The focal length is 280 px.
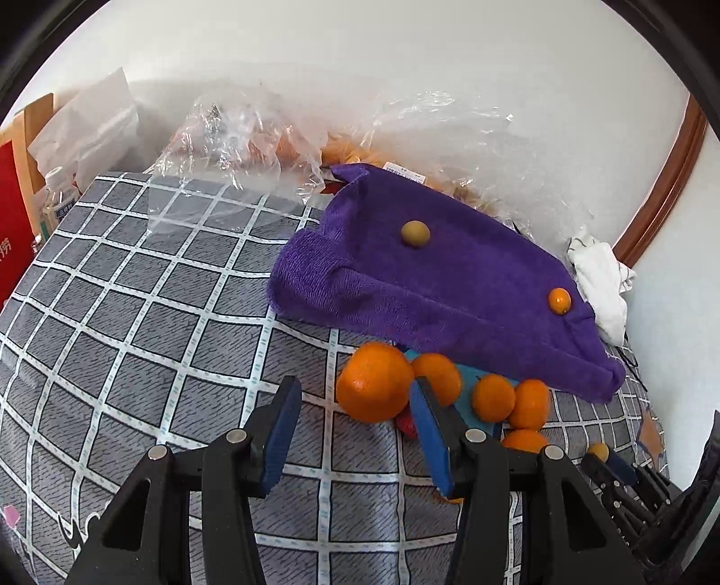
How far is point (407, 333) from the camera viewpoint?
0.178 meters

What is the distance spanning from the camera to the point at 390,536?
0.336ft

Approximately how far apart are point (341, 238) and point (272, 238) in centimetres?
6.7

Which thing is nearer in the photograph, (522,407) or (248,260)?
(522,407)

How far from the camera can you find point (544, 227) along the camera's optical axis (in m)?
0.396

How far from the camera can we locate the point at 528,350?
182 millimetres

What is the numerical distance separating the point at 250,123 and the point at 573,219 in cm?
50.9

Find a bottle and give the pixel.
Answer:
[56, 198]

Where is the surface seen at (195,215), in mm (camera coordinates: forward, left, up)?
(198, 138, 83)

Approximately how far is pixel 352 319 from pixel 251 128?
23.7cm

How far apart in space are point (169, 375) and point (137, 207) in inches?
6.98

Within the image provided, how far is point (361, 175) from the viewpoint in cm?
22.0

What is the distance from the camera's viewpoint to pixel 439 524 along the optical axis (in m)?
0.114

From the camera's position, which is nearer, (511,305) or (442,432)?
(442,432)

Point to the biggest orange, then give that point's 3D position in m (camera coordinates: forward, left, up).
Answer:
[373,387], at (0.125, -0.008, -0.035)

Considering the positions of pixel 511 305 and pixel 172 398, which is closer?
pixel 172 398

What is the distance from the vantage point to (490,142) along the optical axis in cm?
33.8

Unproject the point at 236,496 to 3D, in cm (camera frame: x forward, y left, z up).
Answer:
(5.1, 2.9, -4.4)

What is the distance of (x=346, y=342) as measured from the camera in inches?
6.89
